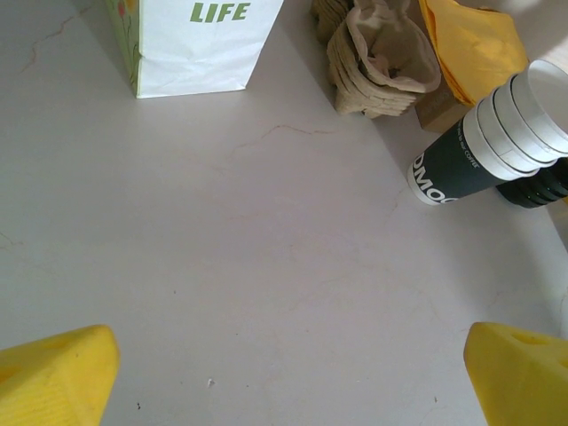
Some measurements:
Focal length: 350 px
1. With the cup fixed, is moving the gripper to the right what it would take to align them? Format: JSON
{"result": true}
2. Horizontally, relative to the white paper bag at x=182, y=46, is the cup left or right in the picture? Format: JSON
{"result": "right"}
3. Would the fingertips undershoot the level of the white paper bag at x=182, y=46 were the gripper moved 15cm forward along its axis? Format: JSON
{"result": true}
